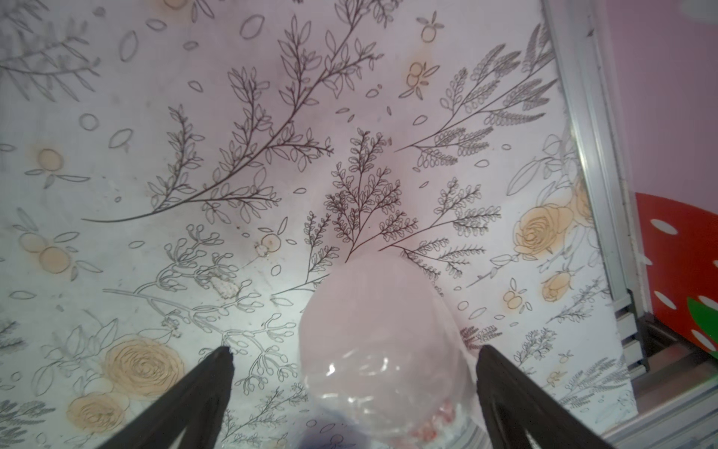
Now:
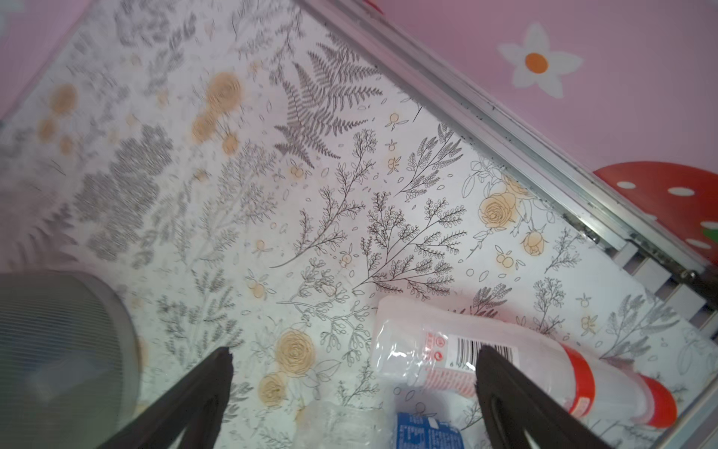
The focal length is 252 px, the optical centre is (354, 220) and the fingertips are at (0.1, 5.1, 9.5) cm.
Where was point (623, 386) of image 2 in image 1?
out of view
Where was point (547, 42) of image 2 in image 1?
out of view
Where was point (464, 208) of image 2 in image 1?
[499, 213]
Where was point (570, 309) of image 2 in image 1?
[547, 363]
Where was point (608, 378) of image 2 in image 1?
out of view
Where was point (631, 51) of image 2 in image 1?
out of view
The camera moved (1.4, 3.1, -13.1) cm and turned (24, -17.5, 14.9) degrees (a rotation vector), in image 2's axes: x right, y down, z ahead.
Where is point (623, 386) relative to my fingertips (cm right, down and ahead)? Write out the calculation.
Same point in image 1: out of view, so can't triangulate
Depth ≈ 17.2 cm
Right of the camera ≈ 18.4 cm
Down from the camera ≈ 10.6 cm
From the fingertips = (right, down, depth) − fingertips = (18.4, 10.6, 17.2) − (0.1, 5.1, 9.5) = (18.3, 5.5, 7.7) cm
Would closing now pinch that exact spot? no
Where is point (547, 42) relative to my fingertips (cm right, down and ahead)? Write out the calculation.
Same point in image 1: out of view, so can't triangulate
Depth ≈ 18.3 cm
Right of the camera ≈ 14.1 cm
Down from the camera ≈ -12.1 cm
From the fingertips = (right, down, depth) − fingertips = (14.1, -12.1, 18.3) − (0.1, 5.1, 9.5) = (14.0, -17.2, 8.8) cm
Would closing now pinch that exact spot? no
